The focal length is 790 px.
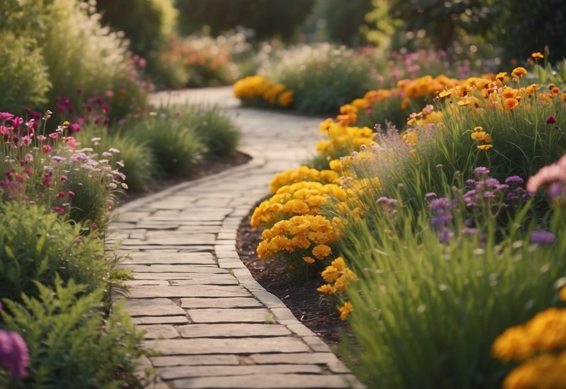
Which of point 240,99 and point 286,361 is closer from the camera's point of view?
point 286,361

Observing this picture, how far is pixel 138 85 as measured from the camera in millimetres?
10535

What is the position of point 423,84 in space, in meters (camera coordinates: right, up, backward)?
(1.45, 1.14, -8.23)

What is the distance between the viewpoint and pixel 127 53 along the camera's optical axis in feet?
38.3

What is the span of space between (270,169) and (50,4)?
306 centimetres

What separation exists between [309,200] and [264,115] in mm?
8198

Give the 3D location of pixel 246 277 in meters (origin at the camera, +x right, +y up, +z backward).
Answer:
(-0.23, -0.52, -4.99)

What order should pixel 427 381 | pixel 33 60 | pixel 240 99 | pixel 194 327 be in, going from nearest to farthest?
pixel 427 381
pixel 194 327
pixel 33 60
pixel 240 99

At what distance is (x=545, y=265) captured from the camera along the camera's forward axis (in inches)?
121

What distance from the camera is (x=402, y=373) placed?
2912 mm

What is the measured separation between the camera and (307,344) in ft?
12.7

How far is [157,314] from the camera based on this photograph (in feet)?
13.9

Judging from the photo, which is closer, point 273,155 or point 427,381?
point 427,381

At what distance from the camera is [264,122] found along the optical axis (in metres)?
12.7

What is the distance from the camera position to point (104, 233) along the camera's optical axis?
5.18 m

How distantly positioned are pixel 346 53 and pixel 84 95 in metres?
6.14

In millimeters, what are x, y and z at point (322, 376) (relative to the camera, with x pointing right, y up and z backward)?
(173, -791, -3479)

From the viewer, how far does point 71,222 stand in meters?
5.58

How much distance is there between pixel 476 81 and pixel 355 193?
134cm

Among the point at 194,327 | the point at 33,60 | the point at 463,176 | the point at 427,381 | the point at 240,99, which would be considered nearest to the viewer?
the point at 427,381

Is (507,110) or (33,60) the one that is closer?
(507,110)

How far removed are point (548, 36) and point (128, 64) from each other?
21.0 feet

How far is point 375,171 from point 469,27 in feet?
27.3
